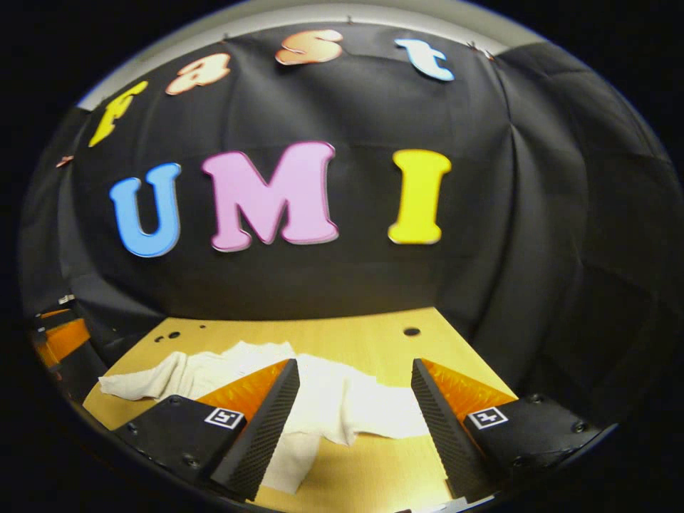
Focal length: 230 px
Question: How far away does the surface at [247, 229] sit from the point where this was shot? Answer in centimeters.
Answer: 60.1 centimeters

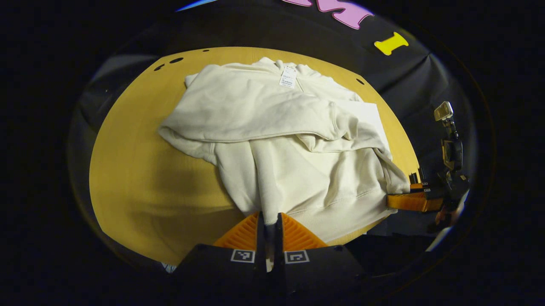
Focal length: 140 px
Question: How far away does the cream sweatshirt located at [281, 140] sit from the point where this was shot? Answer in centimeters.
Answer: 19.4 centimeters

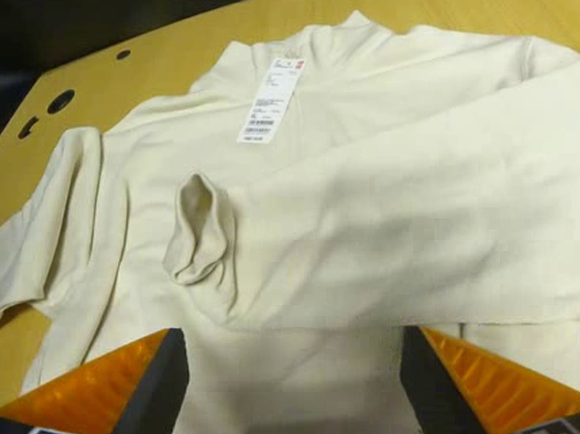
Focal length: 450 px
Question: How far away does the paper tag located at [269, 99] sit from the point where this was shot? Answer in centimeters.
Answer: 39.1 centimeters

